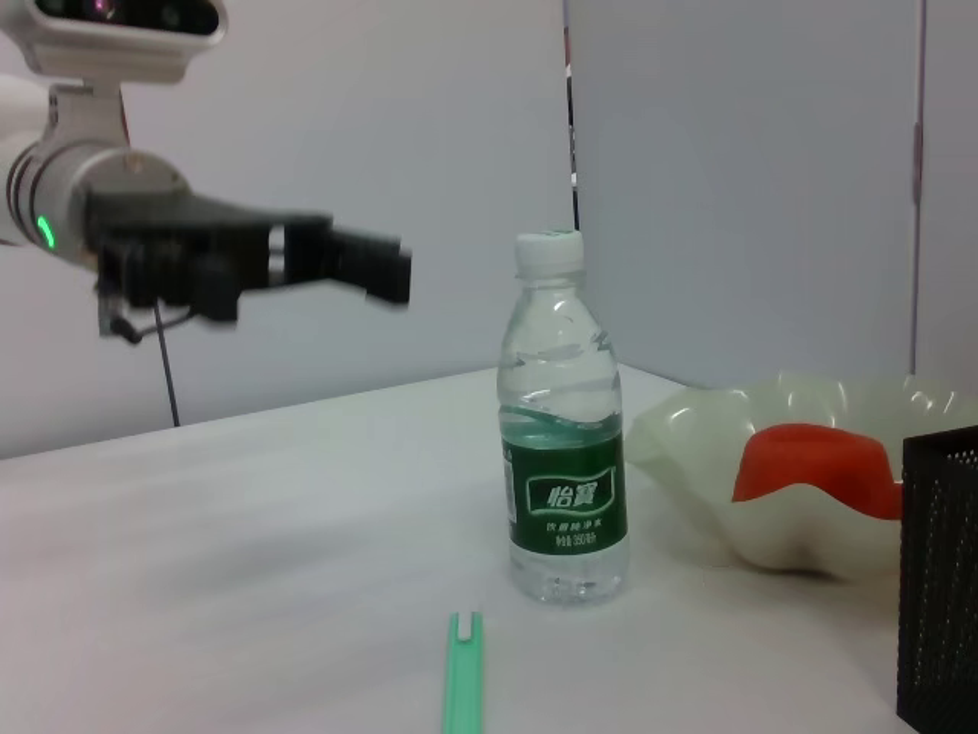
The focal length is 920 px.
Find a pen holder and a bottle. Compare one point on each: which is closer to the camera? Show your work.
Pen holder: at (940, 581), depth ≈ 31.6 cm
Bottle: at (566, 444), depth ≈ 42.7 cm
Comparison: 31.6 < 42.7
Closer to the camera: pen holder
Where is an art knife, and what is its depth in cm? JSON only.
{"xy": [462, 690], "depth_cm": 37.4}
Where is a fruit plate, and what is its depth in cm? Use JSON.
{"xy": [696, 450], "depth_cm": 57.3}
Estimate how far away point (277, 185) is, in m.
0.812
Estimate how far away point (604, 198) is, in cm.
87.1
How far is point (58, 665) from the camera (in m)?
0.432
